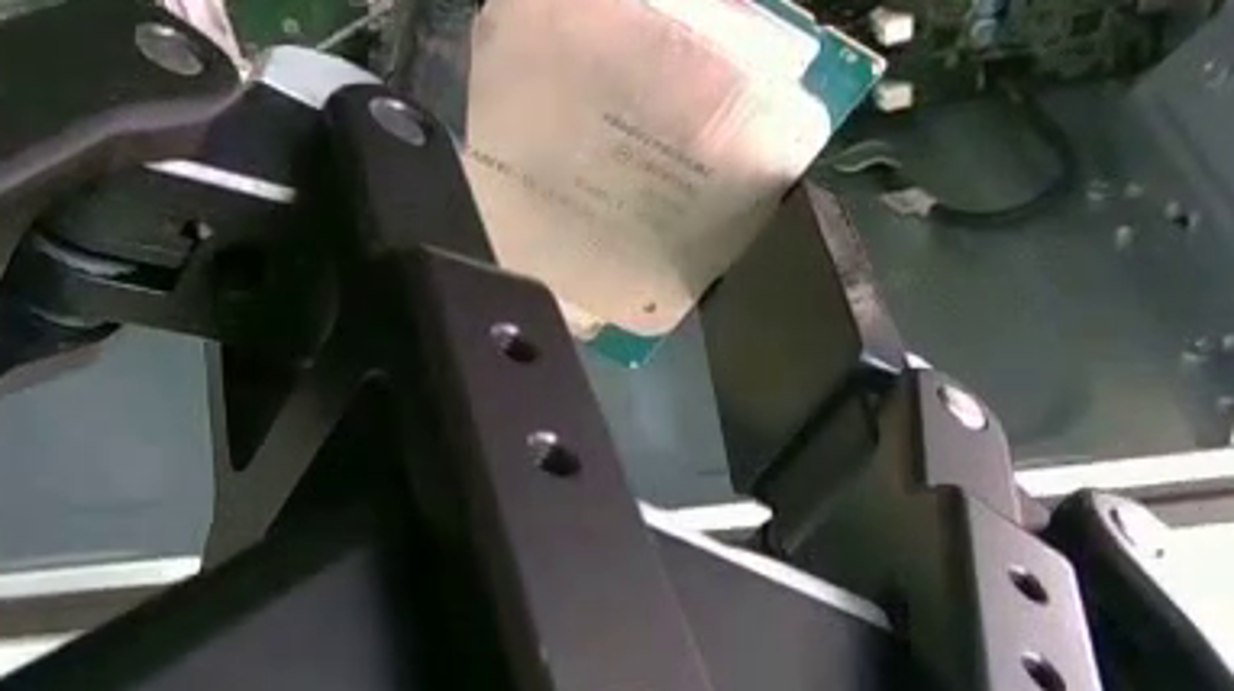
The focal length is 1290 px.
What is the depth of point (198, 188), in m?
0.10
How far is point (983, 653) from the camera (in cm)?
8.3
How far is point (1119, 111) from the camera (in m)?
0.32
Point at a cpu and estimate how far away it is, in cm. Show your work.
Location: (637, 143)
Edge pixels: (474, 29), (768, 217)
Size in the image = √((768 - 474)² + (217 - 29)²) = 349 px
Actual size ≈ 3.9 cm
Distance = focal length · actual size / size in the image = 1290 · 3.9 / 349 = 14.4 cm
